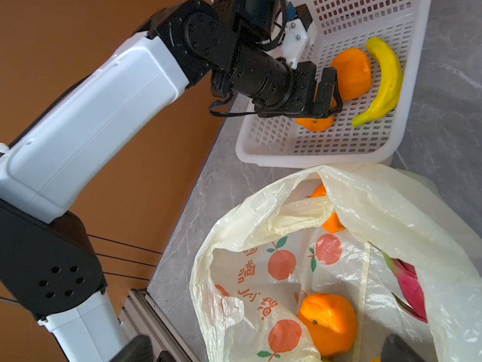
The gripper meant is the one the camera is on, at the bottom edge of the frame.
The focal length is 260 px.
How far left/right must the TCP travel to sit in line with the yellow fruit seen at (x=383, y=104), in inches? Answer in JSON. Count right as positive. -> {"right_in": 6.9}
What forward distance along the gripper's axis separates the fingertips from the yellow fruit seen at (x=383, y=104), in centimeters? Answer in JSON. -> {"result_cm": 36.1}
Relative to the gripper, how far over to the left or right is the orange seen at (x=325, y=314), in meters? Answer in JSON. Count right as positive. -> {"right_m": 0.072}
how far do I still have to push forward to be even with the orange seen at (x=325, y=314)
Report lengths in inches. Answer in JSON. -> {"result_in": 6.7}
